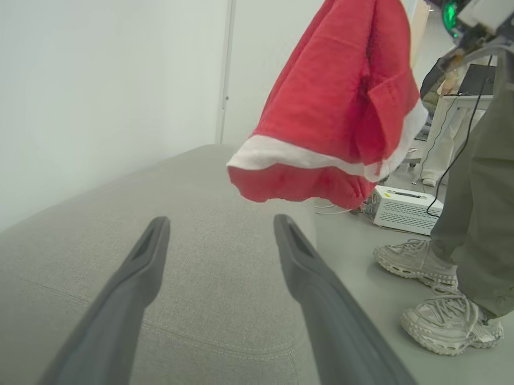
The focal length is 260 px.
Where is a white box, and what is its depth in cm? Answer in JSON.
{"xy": [395, 206], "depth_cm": 119.7}
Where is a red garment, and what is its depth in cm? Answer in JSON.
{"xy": [326, 145], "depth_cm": 20.3}
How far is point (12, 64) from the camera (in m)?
0.503
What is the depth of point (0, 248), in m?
0.396
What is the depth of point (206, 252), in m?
0.392
